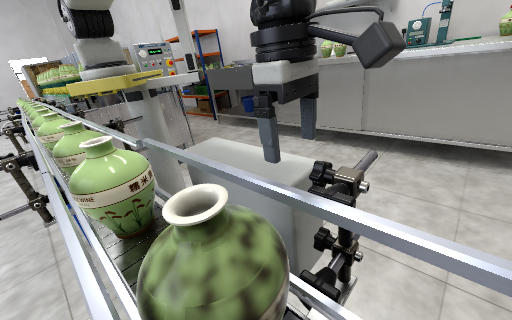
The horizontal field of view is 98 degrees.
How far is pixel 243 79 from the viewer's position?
305.6cm

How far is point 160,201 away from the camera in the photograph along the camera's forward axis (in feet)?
6.28

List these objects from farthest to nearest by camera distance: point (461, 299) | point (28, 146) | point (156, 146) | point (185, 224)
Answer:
point (28, 146), point (461, 299), point (156, 146), point (185, 224)

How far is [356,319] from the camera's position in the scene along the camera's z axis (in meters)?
0.20

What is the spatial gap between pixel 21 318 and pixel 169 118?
186.9 cm

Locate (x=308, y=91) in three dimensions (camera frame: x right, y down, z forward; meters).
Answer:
(0.058, -0.076, 0.246)

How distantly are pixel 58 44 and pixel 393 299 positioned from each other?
930.9 centimetres

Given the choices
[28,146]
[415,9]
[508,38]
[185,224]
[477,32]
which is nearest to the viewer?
[185,224]

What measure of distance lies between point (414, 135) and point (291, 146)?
116.7 centimetres

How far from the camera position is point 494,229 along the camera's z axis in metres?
1.19

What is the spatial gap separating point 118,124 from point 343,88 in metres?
2.02

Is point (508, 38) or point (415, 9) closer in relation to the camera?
point (508, 38)

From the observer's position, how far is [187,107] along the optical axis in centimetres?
559.3

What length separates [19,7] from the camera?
19.107ft

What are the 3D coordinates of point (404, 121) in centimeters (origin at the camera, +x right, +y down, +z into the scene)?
(128.2, -33.2, 192.1)

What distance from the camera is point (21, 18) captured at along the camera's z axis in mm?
5886

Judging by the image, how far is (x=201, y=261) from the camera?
147mm

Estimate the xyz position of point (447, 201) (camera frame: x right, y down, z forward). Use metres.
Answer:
(1.232, 0.267, 1.431)

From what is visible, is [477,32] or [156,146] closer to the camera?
[156,146]

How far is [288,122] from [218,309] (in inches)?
107.44

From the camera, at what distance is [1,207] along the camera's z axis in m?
2.23

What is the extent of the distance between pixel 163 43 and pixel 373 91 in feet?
6.61

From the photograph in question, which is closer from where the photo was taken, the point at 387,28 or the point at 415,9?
the point at 387,28
